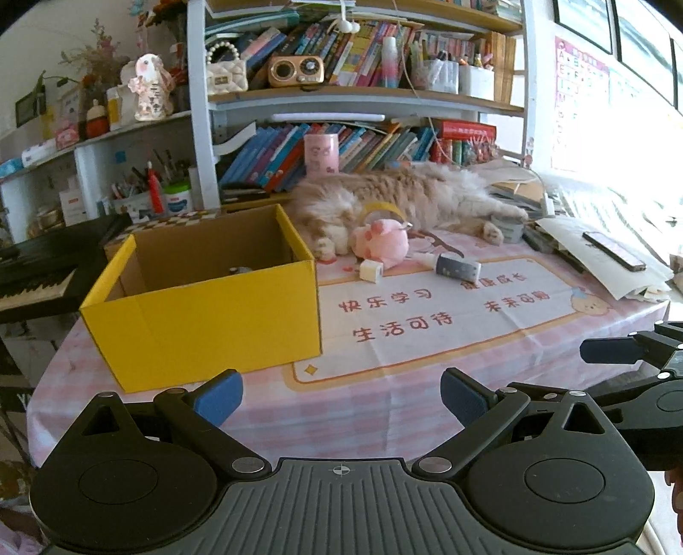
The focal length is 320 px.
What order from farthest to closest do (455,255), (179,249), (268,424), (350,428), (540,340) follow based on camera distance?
(455,255)
(179,249)
(540,340)
(350,428)
(268,424)

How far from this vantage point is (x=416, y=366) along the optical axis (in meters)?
0.334

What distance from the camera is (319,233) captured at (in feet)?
1.913

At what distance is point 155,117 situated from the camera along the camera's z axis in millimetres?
588

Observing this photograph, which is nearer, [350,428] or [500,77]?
[350,428]

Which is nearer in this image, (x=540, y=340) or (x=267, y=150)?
(x=540, y=340)

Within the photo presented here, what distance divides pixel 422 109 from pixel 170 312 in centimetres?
96.9

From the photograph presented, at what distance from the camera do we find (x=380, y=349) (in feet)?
1.178

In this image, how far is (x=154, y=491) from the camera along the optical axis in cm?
4.5

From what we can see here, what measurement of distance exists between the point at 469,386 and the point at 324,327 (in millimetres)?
297

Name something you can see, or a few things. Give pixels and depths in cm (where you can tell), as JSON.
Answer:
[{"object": "small grey dropper bottle", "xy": [457, 267], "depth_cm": 48.4}, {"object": "white charger cube", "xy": [370, 270], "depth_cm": 48.0}, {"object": "keyboard piano", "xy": [39, 273]}, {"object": "yellow cardboard box", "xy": [205, 325], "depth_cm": 27.9}, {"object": "pink plush toy", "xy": [382, 243], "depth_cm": 50.0}]

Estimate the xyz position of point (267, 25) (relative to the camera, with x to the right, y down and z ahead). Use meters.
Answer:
(-0.190, -0.671, 0.568)

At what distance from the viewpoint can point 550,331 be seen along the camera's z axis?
37.2 cm

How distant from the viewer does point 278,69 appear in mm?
617

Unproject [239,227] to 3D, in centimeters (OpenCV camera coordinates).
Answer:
(-15.4, -9.9, 44.7)

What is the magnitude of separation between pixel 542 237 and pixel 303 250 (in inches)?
23.20

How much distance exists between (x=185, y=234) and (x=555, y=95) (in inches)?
61.74

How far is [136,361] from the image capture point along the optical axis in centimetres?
27.1
